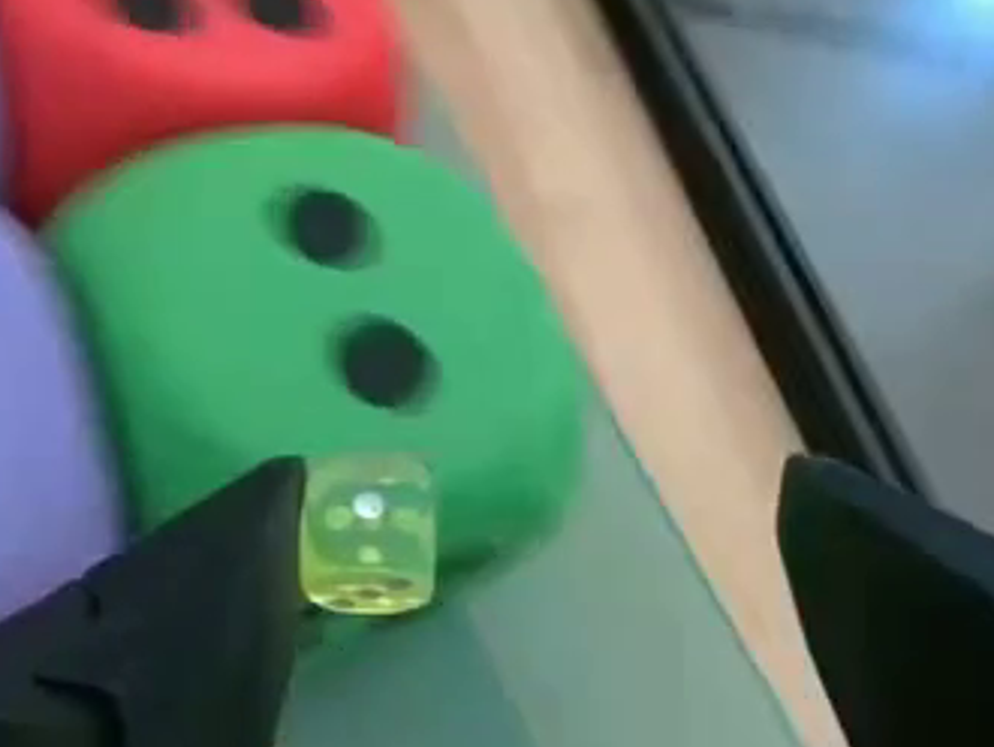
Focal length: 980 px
Q1. Should the camera pan right to bring the green die at (323, 356) to the centre of the shot?
A1. no

Q2. To get the green die at (323, 356) more centred, should the arm rotate the camera a bit right?
A2. no

